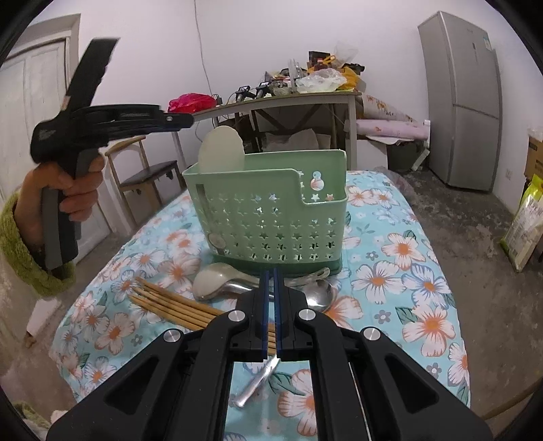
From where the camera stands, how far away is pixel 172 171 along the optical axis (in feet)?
5.16

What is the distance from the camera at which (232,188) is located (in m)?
0.20

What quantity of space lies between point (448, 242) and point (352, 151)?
763mm

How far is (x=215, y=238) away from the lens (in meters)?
0.26

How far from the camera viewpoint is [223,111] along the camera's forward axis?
1.01 metres

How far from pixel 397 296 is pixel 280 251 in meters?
0.15

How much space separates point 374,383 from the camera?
0.143 feet

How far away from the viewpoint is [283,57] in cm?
166.9

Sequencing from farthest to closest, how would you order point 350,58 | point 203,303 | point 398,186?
point 350,58, point 398,186, point 203,303

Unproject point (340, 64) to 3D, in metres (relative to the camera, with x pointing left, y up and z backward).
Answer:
(-0.627, 1.406, -1.362)

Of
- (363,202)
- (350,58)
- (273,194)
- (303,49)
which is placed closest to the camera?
(273,194)

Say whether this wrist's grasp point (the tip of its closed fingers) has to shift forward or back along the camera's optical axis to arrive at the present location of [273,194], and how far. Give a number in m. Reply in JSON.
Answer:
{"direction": "forward", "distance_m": 0.070}

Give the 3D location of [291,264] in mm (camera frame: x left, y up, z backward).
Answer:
(-27, -48, -250)

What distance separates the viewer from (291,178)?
0.18 m

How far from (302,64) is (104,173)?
6.815 ft

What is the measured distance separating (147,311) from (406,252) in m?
0.35

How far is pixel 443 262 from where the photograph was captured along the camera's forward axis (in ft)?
2.50

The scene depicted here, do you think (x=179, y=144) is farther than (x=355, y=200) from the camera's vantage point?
Yes

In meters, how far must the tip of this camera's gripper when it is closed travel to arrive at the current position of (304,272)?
0.13

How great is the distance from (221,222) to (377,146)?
1731 mm

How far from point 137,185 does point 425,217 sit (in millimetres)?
1904

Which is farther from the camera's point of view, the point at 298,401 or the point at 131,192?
the point at 131,192

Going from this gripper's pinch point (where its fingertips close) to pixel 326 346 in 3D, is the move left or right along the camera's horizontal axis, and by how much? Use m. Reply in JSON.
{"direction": "right", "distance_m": 0.018}

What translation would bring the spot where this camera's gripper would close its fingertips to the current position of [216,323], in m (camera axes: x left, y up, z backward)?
(0.021, 0.000, 0.059)

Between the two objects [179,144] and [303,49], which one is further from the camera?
[303,49]

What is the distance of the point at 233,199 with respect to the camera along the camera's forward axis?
213mm

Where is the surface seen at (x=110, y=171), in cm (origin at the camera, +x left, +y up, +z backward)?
(119.3, 39.9, -120.8)
